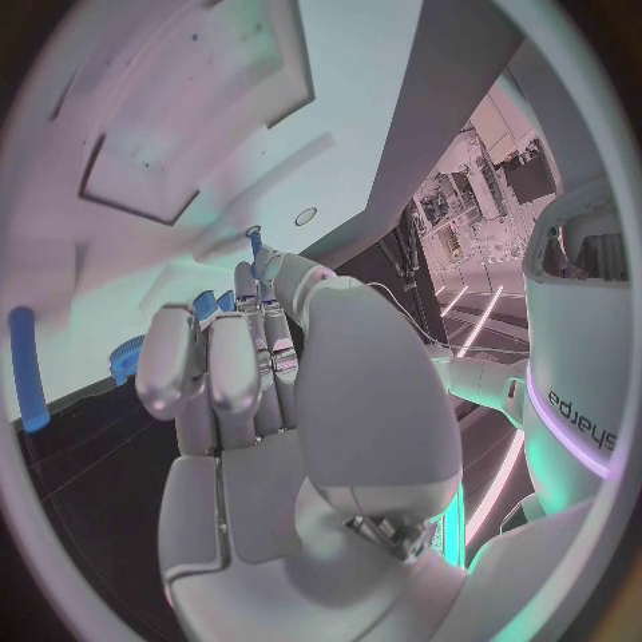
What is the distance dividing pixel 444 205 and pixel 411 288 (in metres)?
3.267

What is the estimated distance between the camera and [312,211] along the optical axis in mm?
157

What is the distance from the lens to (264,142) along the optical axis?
6.6 centimetres

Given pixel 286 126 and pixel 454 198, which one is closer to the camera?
pixel 286 126

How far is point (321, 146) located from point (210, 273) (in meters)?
0.121

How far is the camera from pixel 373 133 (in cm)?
9.6

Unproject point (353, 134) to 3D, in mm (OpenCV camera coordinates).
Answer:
(25, -95, 90)

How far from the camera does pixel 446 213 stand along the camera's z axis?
2.615 meters

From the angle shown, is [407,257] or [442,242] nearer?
[407,257]

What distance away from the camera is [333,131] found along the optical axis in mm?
82

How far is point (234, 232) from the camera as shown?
11.6cm

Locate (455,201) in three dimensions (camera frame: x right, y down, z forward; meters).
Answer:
(2.510, -1.703, 2.357)

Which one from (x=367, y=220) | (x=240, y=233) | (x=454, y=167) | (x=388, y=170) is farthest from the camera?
(x=454, y=167)

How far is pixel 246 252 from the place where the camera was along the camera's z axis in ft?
0.490

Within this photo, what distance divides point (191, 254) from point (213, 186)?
0.174 feet

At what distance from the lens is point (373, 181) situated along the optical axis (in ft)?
0.549

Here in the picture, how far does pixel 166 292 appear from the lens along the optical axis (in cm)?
11.8

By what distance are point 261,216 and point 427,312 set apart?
4.598 ft

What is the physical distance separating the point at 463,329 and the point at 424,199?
233.9 centimetres

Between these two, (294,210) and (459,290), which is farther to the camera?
(459,290)

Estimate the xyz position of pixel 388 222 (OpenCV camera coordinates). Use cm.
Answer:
(19.5, -20.6, 42.4)

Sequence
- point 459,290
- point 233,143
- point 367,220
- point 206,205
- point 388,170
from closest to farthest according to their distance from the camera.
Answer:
1. point 233,143
2. point 206,205
3. point 388,170
4. point 367,220
5. point 459,290

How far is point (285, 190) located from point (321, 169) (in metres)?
0.028
